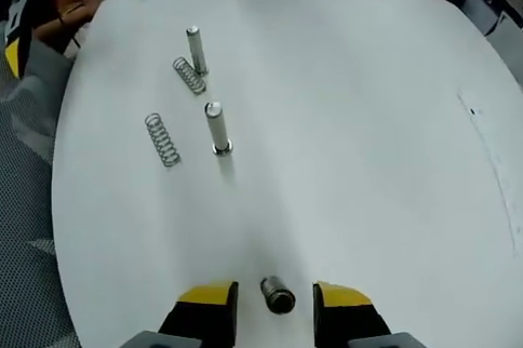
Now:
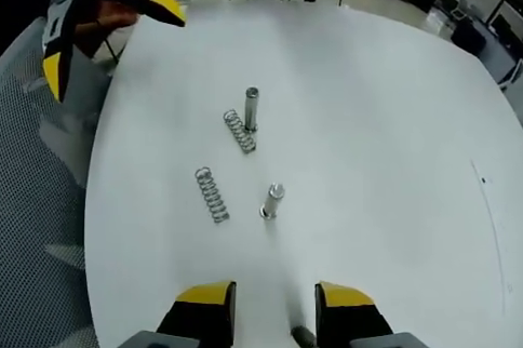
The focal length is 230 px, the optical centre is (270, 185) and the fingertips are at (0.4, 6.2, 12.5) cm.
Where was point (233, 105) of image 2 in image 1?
[185, 55]
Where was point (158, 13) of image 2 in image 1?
out of view
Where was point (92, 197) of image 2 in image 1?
[58, 174]
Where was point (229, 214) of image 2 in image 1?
[181, 157]
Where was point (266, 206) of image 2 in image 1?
[218, 143]
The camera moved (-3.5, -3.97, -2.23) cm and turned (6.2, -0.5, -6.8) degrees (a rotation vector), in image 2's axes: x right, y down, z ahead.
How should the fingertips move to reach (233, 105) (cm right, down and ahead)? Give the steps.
In image 1: (185, 55)
Lens distortion: too large to triangulate
Estimated depth ≈ 26.0 cm
Right of the camera ≈ -4.4 cm
Down from the camera ≈ -9.6 cm
From the fingertips = (right, down, depth) - fingertips = (-4.4, -9.6, 26.0) - (0.4, 6.2, 12.5) = (-4.8, -15.8, 13.5) cm
If I closed now, would that point be between the fingertips? no
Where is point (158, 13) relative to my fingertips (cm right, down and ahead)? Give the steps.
In image 1: out of view, so can't triangulate
Estimated depth ≈ 15.4 cm
Right of the camera ≈ -10.8 cm
Down from the camera ≈ -16.5 cm
From the fingertips = (right, down, depth) - fingertips = (-10.8, -16.5, 15.4) - (0.4, 6.2, 12.5) = (-11.2, -22.7, 2.9) cm
If I closed now, would that point be between the fingertips? no
